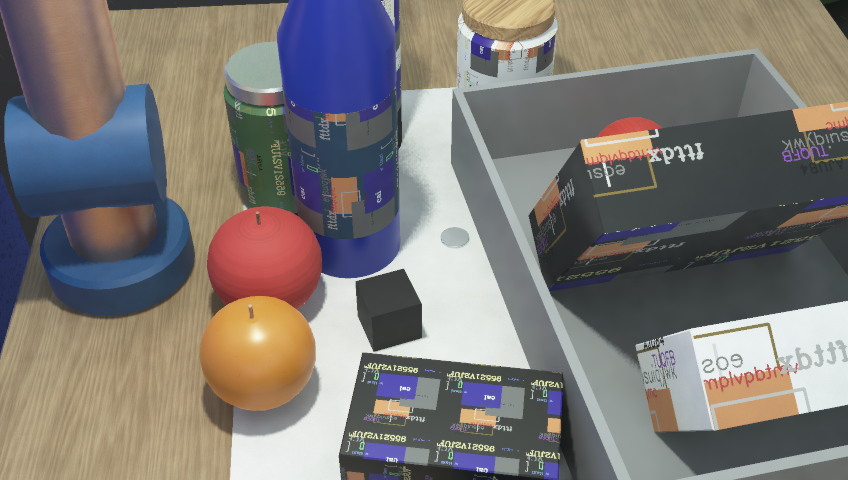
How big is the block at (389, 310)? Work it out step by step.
Actual size ~ 5.0 cm
Opposite edges: (379, 275), (399, 344)
Size in the image = sqrt((399 - 379)**2 + (344 - 275)**2) = 72 px
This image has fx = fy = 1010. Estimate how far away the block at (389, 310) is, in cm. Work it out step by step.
Distance = focal length * actual size / size in the image = 1010 * 5.0 / 72 = 70.1 cm
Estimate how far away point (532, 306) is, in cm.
65.6
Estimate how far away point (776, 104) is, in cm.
80.9
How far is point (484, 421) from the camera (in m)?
0.580
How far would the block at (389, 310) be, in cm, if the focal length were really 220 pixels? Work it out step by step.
Distance = focal length * actual size / size in the image = 220 * 5.0 / 72 = 15.3 cm
